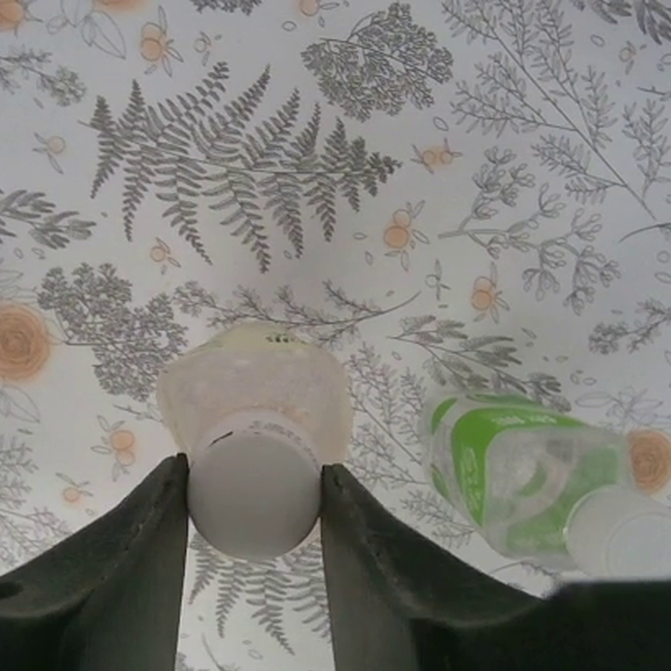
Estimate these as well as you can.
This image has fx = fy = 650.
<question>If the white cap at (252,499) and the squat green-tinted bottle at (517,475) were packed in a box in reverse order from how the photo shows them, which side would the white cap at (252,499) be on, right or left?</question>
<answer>right</answer>
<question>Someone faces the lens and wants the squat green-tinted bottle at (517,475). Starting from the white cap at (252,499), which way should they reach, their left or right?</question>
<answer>left</answer>
